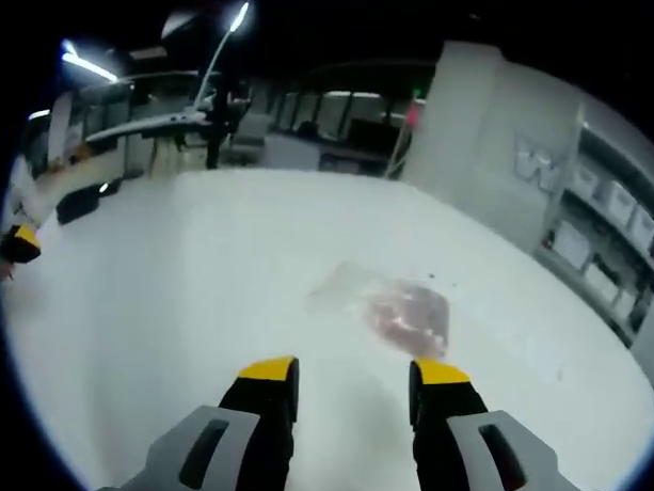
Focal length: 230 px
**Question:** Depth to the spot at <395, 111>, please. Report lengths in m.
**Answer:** 2.780 m

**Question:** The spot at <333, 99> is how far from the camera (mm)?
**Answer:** 3349 mm

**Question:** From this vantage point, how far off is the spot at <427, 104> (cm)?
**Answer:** 205.1 cm

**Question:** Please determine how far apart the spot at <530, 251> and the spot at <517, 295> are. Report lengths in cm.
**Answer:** 198.7 cm

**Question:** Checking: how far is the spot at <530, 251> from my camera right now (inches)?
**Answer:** 58.8 in

